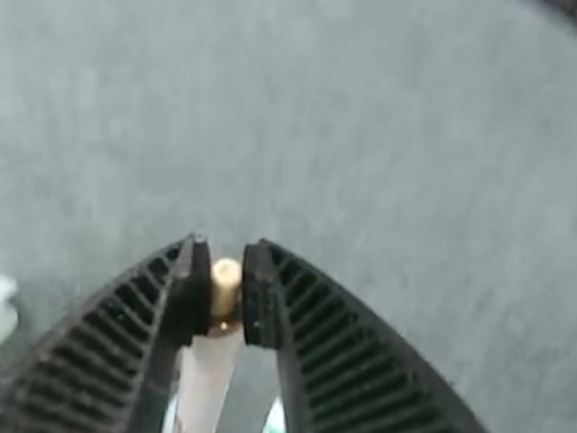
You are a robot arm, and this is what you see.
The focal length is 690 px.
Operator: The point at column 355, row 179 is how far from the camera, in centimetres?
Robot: 36.9 centimetres.
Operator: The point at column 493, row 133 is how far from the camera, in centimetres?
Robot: 38.9 centimetres.
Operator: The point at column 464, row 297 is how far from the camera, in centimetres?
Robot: 36.3 centimetres.
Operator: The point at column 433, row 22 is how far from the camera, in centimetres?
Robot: 40.0 centimetres.
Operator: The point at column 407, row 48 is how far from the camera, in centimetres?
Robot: 39.4 centimetres.
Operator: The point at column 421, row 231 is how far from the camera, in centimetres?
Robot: 36.8 centimetres.
